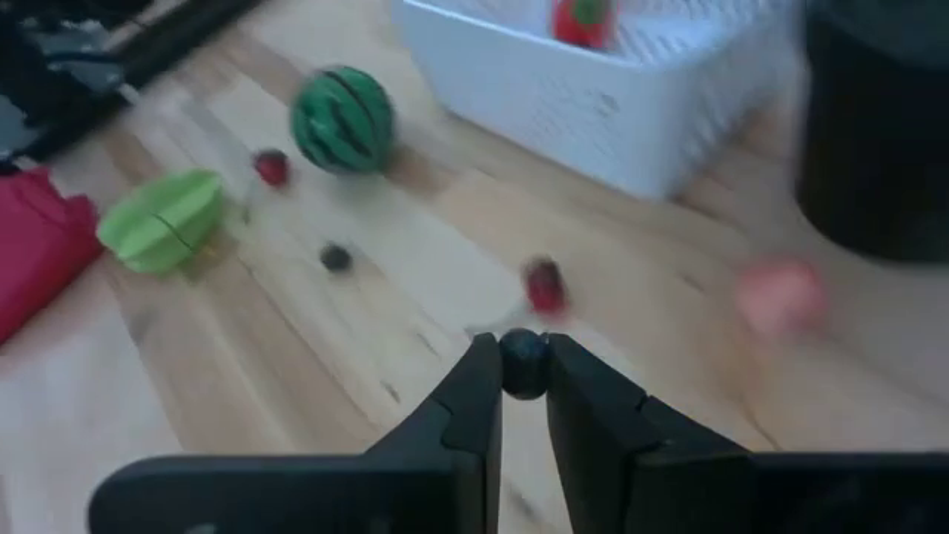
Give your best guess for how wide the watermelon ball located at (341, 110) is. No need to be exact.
Probably around 6 centimetres.
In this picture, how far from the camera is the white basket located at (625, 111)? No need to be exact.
Somewhere near 20 centimetres.
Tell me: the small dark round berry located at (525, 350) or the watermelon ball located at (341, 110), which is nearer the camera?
The small dark round berry, it seems.
